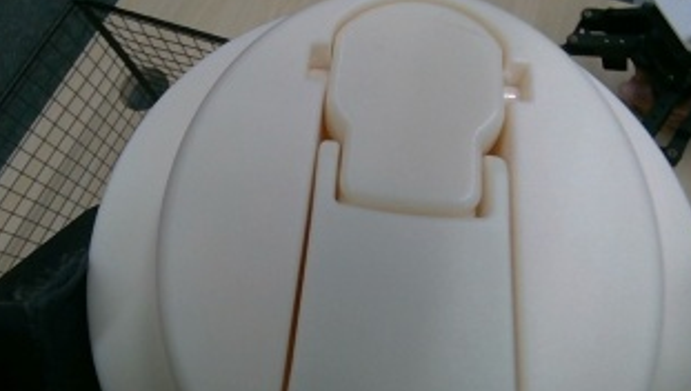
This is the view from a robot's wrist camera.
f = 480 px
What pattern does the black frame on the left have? It has a grid of thin crossing wires.
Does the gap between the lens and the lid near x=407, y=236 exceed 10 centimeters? no
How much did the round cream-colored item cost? Can't tell from the photo.
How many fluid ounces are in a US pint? 16 US fluid ounces.
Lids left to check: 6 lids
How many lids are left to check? There are 6 lids left to check.
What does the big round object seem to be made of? Smooth plastic.
